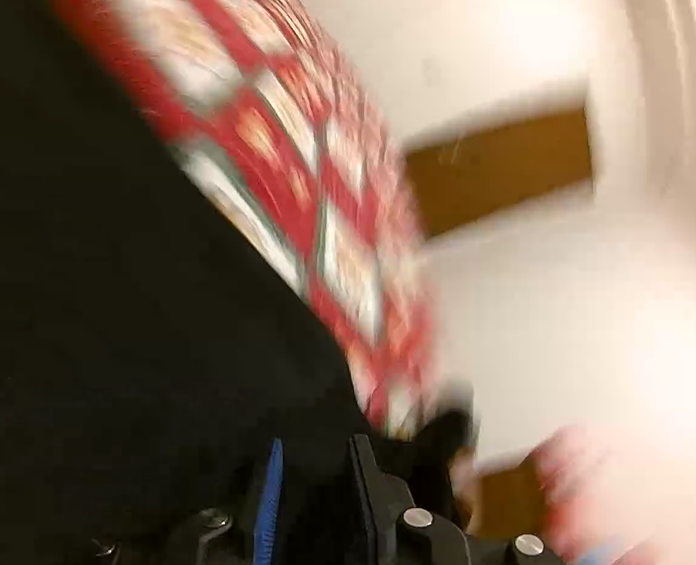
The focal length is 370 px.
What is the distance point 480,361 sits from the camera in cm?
219.5

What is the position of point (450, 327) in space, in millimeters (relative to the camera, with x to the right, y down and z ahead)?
(704, 290, 2472)

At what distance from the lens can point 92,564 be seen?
4.4 centimetres

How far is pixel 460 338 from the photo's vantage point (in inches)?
93.59

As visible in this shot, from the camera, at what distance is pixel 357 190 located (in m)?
0.390

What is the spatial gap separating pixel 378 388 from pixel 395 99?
7.682 ft

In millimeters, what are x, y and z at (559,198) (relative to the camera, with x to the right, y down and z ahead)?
(1697, -738, 2606)

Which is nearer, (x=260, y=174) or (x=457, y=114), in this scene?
(x=260, y=174)

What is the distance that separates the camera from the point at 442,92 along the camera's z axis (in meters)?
2.146

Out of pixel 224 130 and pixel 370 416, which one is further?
pixel 370 416

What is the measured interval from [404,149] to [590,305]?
159.3 cm

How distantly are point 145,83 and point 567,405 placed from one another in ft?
7.495

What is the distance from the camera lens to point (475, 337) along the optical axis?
7.649 ft

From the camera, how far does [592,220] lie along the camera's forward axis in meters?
2.462

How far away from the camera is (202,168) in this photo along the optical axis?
14.0cm

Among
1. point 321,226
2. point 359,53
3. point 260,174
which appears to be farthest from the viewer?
point 359,53

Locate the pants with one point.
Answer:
(33, 296)

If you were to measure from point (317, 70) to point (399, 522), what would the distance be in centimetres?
56.4
